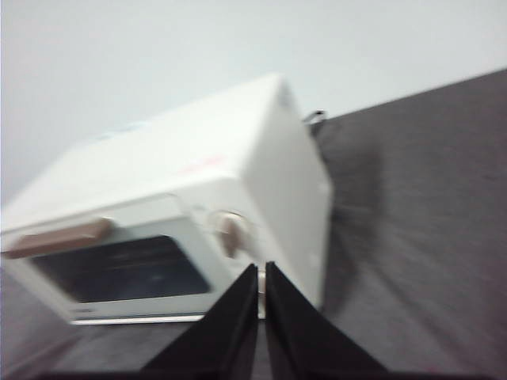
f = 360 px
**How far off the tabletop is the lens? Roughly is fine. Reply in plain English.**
The lens's height over the tabletop is 0.32 m.

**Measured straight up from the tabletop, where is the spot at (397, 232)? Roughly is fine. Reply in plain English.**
Relative to the tabletop, the height of the spot at (397, 232) is 0.00 m.

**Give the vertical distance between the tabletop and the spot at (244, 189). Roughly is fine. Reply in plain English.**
Relative to the tabletop, the height of the spot at (244, 189) is 0.19 m.

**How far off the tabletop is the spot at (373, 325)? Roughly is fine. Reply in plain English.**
Measured up from the tabletop, the spot at (373, 325) is at 0.00 m.

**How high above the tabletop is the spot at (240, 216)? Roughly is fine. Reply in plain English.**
Relative to the tabletop, the height of the spot at (240, 216) is 0.16 m.

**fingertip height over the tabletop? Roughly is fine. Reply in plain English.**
To bring its tips level with the tabletop, the hand must descend 0.23 m.

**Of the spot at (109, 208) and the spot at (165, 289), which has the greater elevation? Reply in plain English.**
The one that's higher is the spot at (109, 208).

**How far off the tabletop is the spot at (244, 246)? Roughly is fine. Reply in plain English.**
Relative to the tabletop, the height of the spot at (244, 246) is 0.13 m.

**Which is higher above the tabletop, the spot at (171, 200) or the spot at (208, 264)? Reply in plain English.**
Of the spot at (171, 200) and the spot at (208, 264), the spot at (171, 200) is higher.

